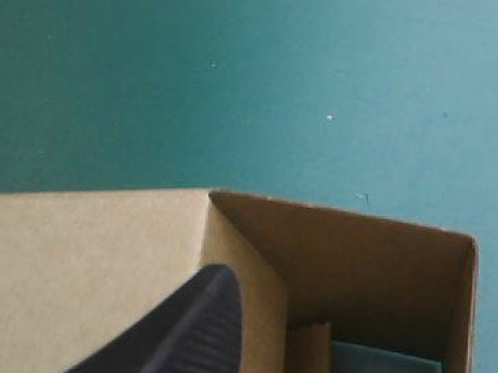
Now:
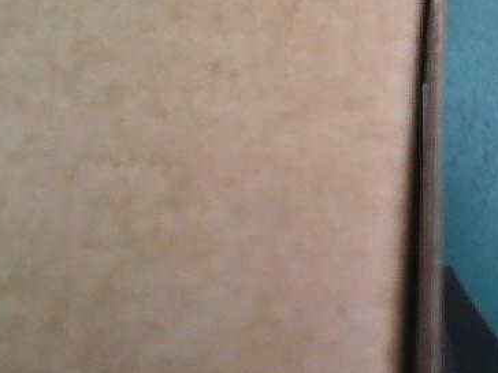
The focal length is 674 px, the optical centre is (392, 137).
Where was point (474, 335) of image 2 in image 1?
on the gripper
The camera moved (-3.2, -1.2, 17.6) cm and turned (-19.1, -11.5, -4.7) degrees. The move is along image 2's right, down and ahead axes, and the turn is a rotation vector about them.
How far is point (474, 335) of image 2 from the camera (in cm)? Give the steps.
In image 1: it moves with the camera, so can't triangulate
Depth by eye ≈ 9.3 cm
